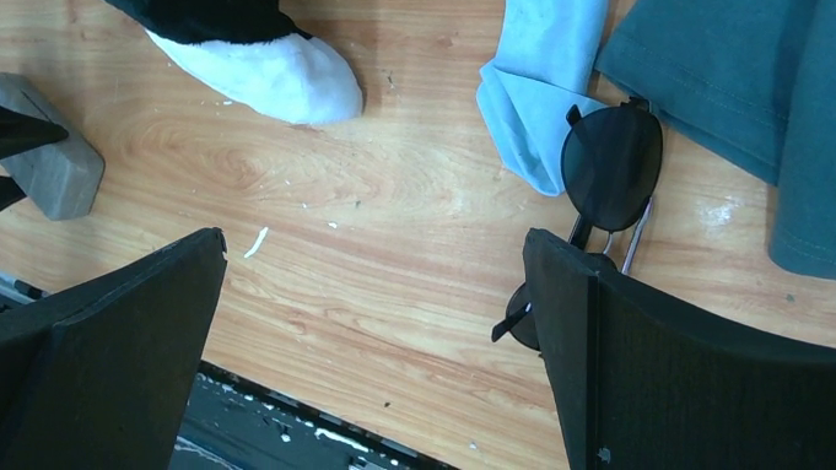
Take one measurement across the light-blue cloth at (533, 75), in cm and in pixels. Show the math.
Actual size: about 5.7 cm
Opposite edges: (480, 73), (588, 78)
Size in the image = sqrt((588 - 480)^2 + (78 - 73)^2) = 108 px
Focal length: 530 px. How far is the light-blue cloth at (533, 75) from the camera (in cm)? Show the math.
Depth = focal length * actual size / size in the image = 530 * 5.7 / 108 = 28.0 cm
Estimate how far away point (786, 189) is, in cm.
21.7
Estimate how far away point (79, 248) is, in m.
0.498
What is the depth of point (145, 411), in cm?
10.3
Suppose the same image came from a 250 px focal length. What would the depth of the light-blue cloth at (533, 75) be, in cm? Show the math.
Depth = focal length * actual size / size in the image = 250 * 5.7 / 108 = 13.2 cm
